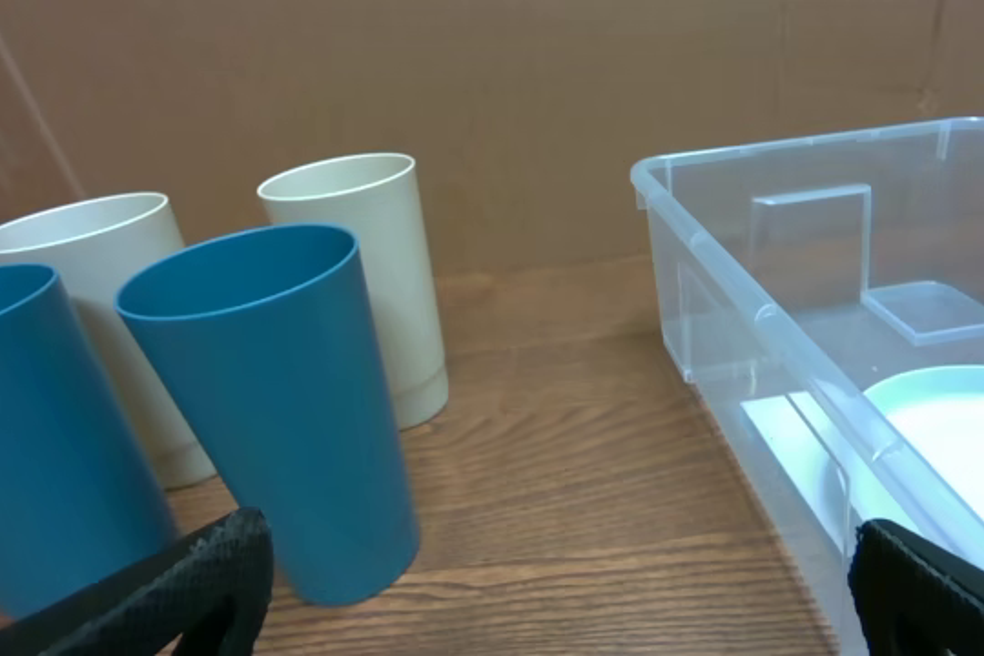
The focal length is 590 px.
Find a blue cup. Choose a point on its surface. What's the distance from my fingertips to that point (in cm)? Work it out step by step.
Where the fingertips would meet: pixel (562, 539), depth ≈ 9.5 cm
Blue cup: pixel (243, 310), depth ≈ 19.9 cm
Forward = object depth - fingertip depth = 19.9 - 9.5 = 10.4 cm
Right of the fingertips ≈ -10.9 cm
Down from the fingertips ≈ -4.0 cm
Distance = √(forward² + right² + down²) = √(10.4² + (-10.9)² + (-4.0)²) = 15.6 cm
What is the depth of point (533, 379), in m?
0.436
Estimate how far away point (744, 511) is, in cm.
31.0
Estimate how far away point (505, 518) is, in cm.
32.1
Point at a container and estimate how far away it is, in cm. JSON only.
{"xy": [902, 263], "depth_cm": 46.8}
